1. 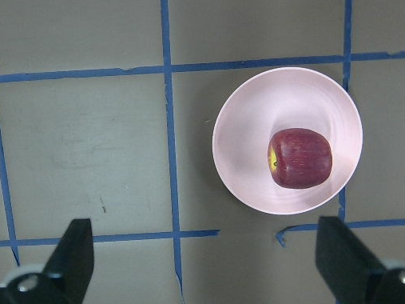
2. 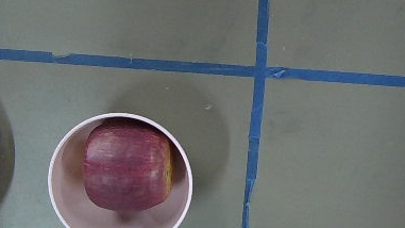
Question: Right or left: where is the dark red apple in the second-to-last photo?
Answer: Right.

